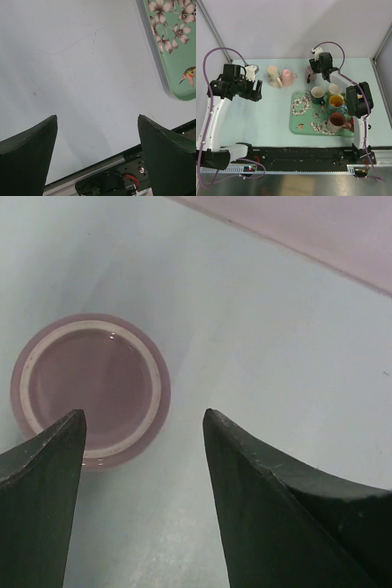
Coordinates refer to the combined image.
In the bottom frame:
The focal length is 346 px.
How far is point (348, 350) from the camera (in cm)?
29.4
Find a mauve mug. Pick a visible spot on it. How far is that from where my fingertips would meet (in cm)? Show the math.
Where the fingertips would meet: pixel (143, 417), depth ~ 14.9 cm
Mauve mug: pixel (90, 387), depth ~ 17.8 cm
Forward = object depth - fingertip depth = 17.8 - 14.9 = 2.9 cm
Right of the fingertips ~ -2.8 cm
Down from the fingertips ~ -1.2 cm
Total distance = sqrt(forward**2 + right**2 + down**2) = sqrt(2.9**2 + (-2.8)**2 + (-1.2)**2) = 4.2 cm
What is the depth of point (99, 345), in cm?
18.2
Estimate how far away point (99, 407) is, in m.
0.175
